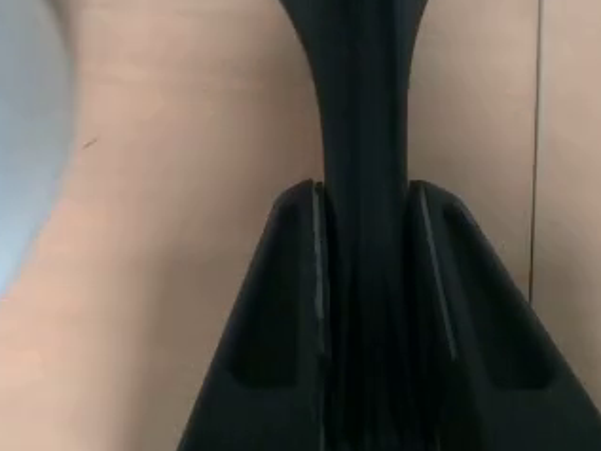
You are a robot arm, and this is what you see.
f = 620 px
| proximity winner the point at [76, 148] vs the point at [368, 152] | point at [368, 152] |
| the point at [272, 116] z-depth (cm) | 18.3 |
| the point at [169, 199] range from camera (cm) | 17.6 |
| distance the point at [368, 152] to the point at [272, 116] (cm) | 7.2 |
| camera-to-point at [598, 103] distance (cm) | 17.6 |
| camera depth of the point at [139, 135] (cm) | 18.4 |
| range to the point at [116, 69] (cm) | 19.2 |
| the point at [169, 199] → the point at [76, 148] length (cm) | 3.4 |
